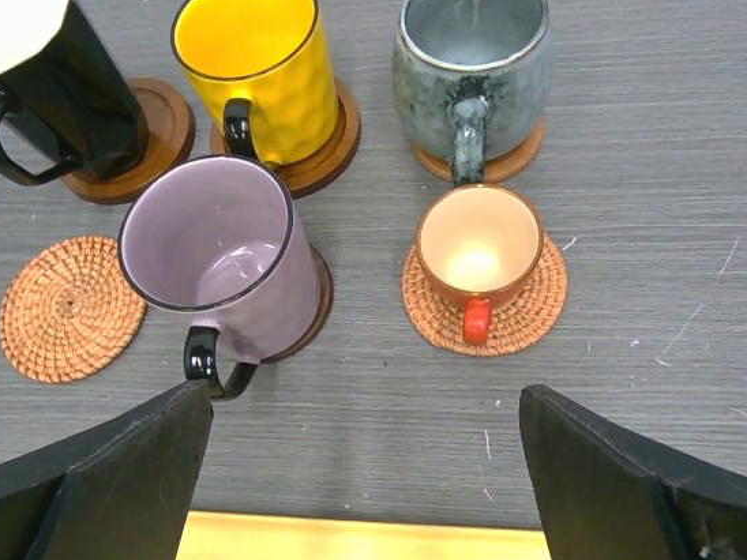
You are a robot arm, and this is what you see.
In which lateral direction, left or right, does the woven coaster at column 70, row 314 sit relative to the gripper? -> Left, as far as I can tell.
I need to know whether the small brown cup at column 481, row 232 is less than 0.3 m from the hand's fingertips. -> yes
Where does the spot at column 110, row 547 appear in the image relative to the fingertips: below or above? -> In the image, the spot at column 110, row 547 is below the fingertips.
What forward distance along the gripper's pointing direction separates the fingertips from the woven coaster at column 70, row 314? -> About 6.1 in.
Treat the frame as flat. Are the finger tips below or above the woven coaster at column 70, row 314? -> The finger tips appear below the woven coaster at column 70, row 314 in the frame.
